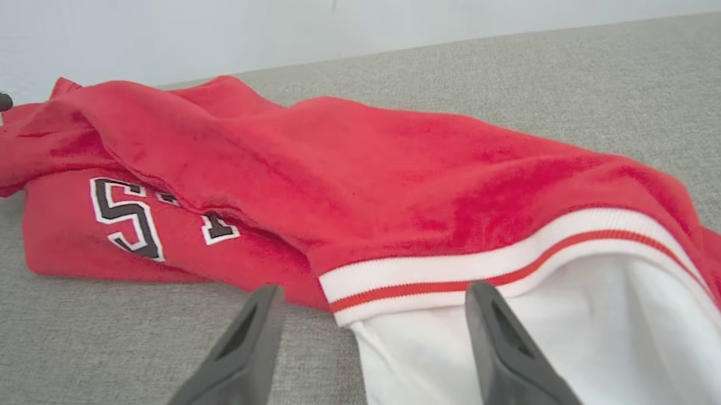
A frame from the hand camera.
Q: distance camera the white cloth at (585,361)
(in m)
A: 0.128 m
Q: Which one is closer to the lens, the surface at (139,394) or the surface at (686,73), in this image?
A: the surface at (139,394)
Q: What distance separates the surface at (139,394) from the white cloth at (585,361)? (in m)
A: 0.160 m
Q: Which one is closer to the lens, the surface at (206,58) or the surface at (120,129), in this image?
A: the surface at (120,129)
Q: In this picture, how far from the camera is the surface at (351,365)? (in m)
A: 0.158 m
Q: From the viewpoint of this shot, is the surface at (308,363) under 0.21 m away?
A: yes
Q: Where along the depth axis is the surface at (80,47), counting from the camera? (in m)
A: 0.662 m
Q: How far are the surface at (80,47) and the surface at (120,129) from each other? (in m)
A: 0.531 m
